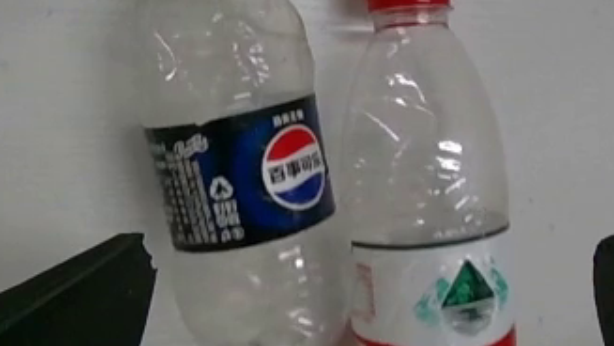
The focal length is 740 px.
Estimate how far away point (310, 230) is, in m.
0.234
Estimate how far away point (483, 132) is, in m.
0.271
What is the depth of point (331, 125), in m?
0.290
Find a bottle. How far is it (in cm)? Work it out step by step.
Pixel: (425, 175)
Edges: (356, 265), (504, 256)
Apparent size = √((504 - 356)² + (265 - 256)²) = 148 px
Physical size ≈ 5.3 cm
Distance = focal length · physical size / apparent size = 740 · 5.3 / 148 = 26.5 cm
